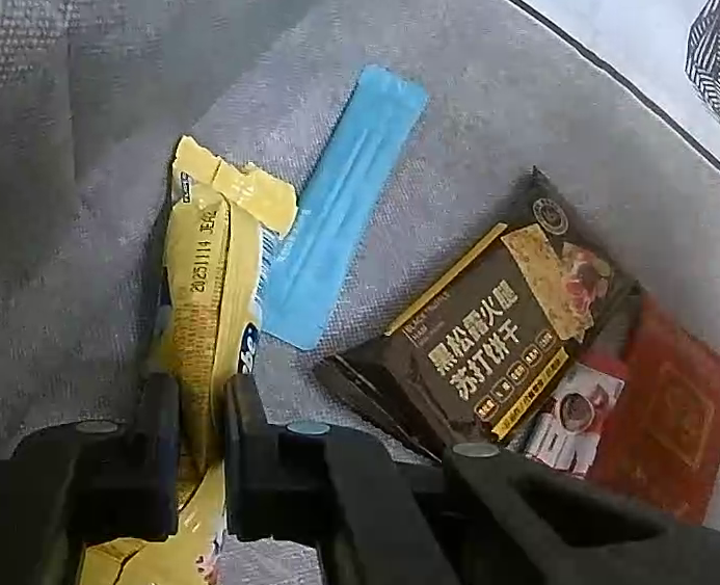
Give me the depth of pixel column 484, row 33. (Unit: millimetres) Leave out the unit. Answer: 287
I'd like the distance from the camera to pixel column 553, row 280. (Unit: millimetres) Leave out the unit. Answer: 228
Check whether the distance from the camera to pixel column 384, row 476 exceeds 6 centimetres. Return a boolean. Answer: True
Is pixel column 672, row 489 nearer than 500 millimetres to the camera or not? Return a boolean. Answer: True
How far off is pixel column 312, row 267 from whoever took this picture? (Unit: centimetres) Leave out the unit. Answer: 21.7
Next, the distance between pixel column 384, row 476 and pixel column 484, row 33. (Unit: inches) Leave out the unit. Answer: 9.2
